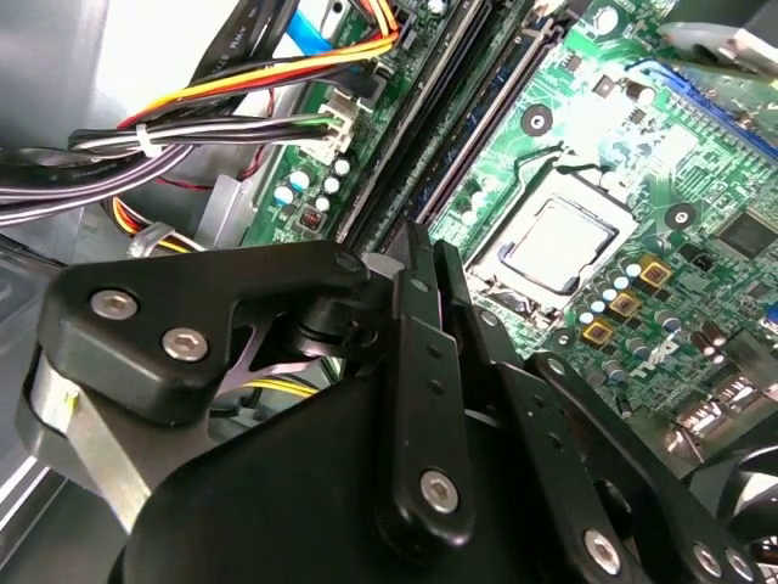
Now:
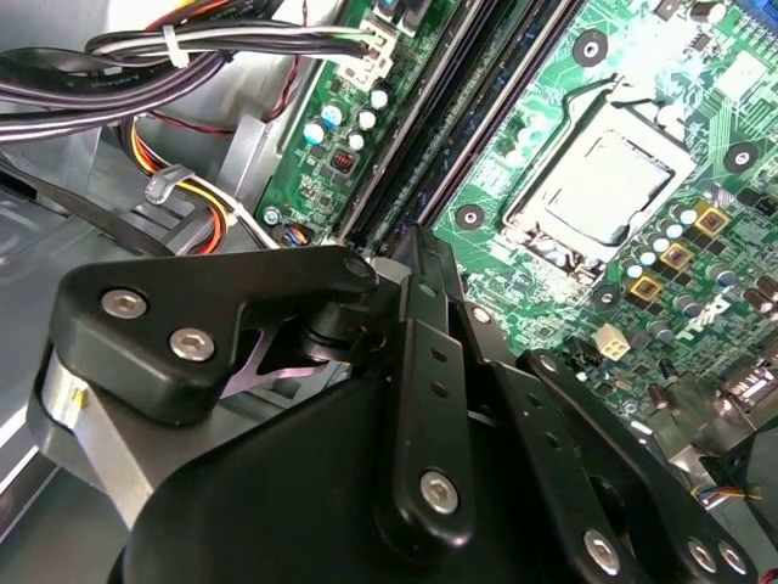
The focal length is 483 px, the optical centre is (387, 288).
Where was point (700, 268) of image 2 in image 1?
[649, 313]
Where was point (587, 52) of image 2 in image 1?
[534, 124]
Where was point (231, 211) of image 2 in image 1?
hidden
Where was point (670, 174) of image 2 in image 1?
[614, 232]
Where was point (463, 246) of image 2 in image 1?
hidden
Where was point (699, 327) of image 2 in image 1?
[651, 366]
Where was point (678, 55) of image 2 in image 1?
[618, 127]
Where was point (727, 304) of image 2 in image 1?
[676, 346]
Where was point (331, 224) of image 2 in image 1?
hidden
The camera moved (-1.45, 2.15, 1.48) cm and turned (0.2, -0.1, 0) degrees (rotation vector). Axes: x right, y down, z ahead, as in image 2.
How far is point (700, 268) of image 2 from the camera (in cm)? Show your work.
Match in image 1: (649, 313)
Lens distortion: small
With the camera's turn undone = (649, 313) rotated by (-0.2, 0.1, 0) degrees = (650, 315)
Parallax in x = 650 - 700 = -50 px
Pixels from centre = 650 - 387 = 263 px
Depth = (focal length * move right - pixels from centre * move ahead) / parallax = (483 * (-1.45) - 263 * 1.48) / (-50) = (-700.35 - 389.24) / (-50) = -1089.59 / (-50) = 21.8 cm
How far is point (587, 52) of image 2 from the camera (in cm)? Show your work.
Match in image 1: (534, 124)
Lens distortion: small
With the camera's turn undone = (534, 124) rotated by (-0.2, 0.1, 0) degrees = (535, 126)
Parallax in y = 126 - 52 = 74 px
Pixels from centre = 126 - 288 = -162 px
Depth = (focal length * move down - pixels from centre * move ahead) / parallax = (483 * 2.15 - (-162) * 1.48) / 74 = (1038.45 - (-239.76)) / 74 = 1278.21 / 74 = 17.3 cm
